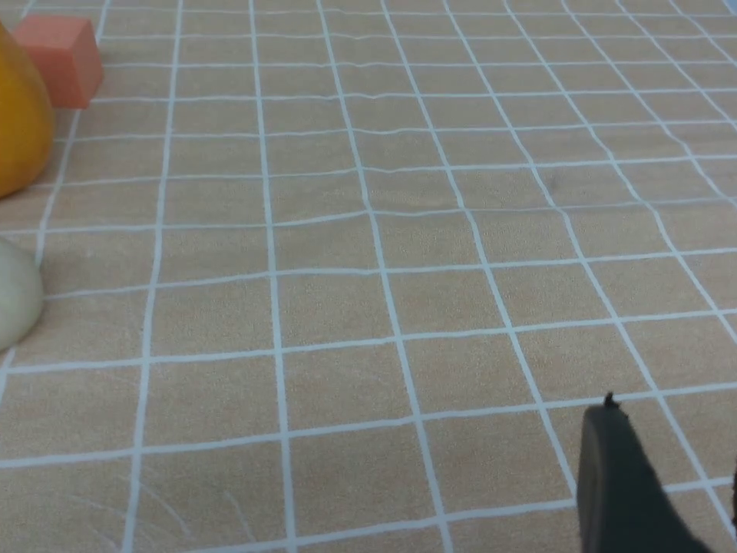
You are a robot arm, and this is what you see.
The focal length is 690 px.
Which one is farther, camera-wise: the surface at <677, 425> or the surface at <497, 97>?

surface at <497, 97>

How far does the surface at <166, 82> lie from the point of view of this shot? [cm] Number only.

42.5

Depth check: which is nearer the camera, the surface at <213, 450> or the surface at <381, 93>?

surface at <213, 450>

I want to know how far the surface at <348, 97> is from the camera. [cm] Number only.

42.4

What's the straight distance from the surface at <497, 97> over to the surface at <348, 97>? [cm] Number only.

9.3

